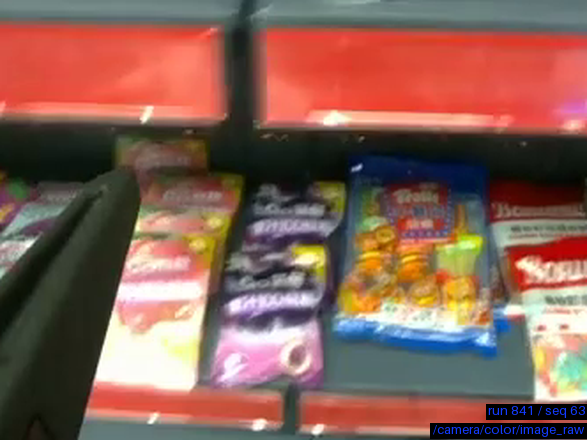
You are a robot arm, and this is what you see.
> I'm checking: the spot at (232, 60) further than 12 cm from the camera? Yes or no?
Yes
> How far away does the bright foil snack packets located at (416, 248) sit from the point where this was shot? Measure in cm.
Depth: 60.8 cm.
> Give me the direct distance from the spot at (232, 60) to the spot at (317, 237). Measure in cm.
I'd say 40.0 cm.
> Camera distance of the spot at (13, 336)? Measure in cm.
Depth: 8.4 cm.
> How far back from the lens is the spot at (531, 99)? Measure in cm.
About 24.0 cm.
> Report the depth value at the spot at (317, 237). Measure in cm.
Roughly 64.1 cm.
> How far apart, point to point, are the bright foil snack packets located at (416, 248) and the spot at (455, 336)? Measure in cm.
The distance is about 10.2 cm.
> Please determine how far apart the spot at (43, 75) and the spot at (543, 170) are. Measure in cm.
About 59.9 cm, straight-line.
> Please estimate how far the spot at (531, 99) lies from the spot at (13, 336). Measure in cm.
~21.9 cm
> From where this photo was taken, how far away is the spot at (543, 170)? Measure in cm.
The spot at (543, 170) sits about 69.4 cm away.
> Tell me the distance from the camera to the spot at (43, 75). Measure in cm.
The depth is 26.4 cm.
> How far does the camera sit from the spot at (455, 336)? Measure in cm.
55.3 cm from the camera.
